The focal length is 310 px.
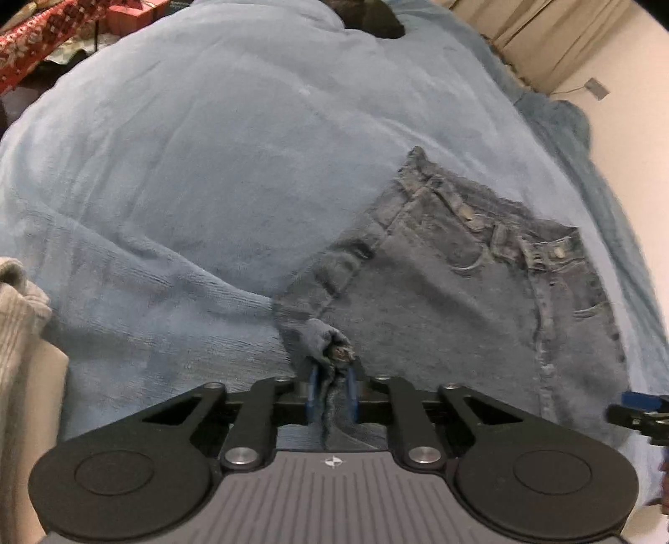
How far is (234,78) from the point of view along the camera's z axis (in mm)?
307

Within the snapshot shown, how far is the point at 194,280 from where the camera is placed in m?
0.20

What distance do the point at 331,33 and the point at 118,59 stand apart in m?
0.42

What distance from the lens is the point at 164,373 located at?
15.3cm

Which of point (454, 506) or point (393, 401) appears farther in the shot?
point (393, 401)

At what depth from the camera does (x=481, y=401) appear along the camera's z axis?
8.3cm

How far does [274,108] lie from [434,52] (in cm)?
59.5

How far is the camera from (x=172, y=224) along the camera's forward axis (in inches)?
8.02

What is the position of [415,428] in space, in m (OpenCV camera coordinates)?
(0.019, 0.036, 0.071)

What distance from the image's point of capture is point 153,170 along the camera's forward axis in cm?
21.2

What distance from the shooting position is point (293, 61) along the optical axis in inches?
14.86

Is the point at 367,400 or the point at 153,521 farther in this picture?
the point at 367,400

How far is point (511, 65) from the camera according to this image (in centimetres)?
104.2

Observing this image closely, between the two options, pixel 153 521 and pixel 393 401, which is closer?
pixel 153 521

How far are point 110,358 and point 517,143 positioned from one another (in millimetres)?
701

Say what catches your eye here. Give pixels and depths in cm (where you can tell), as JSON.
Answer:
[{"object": "blue blanket", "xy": [218, 159], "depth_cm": 24.8}, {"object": "grey ribbed garment", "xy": [17, 318]}, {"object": "denim shorts", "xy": [460, 310], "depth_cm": 23.7}]

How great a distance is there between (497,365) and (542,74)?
5.296 feet

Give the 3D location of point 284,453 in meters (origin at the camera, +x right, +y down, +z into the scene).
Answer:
(-0.012, 0.037, 0.061)
